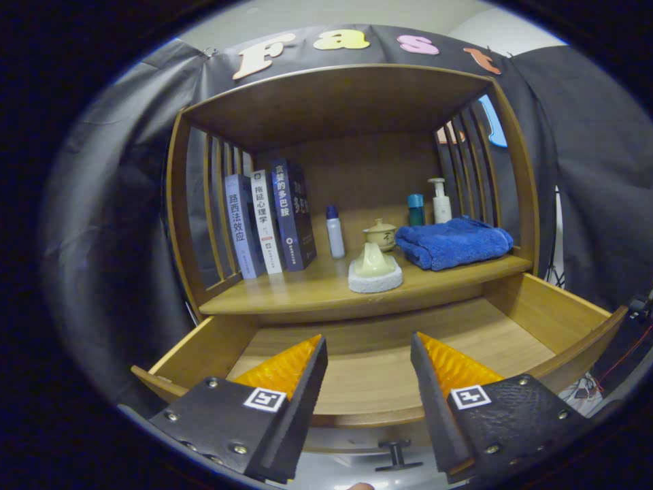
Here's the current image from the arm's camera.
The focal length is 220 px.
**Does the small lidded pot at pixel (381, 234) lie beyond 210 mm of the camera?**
Yes

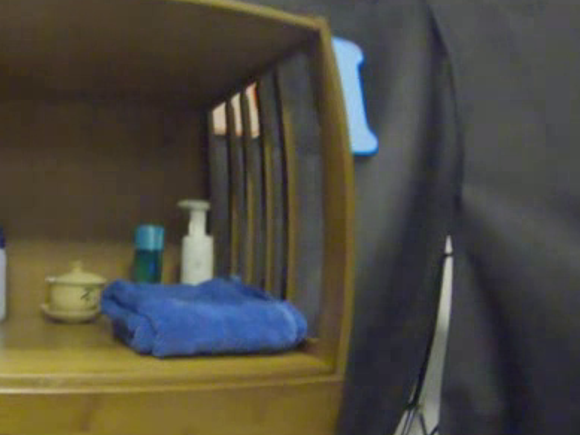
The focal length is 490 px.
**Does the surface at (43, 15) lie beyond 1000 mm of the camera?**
No

